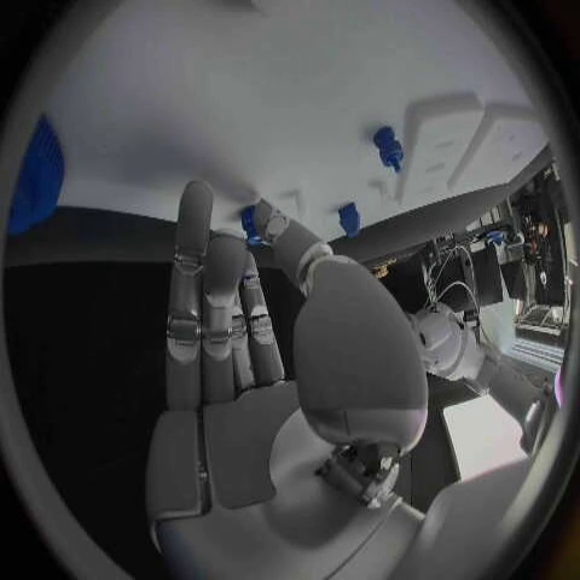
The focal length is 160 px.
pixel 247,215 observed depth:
0.119 m
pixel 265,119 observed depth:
0.057 m
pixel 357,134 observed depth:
0.071 m
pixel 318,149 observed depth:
0.080 m
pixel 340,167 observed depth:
0.096 m
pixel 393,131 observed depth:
0.065 m
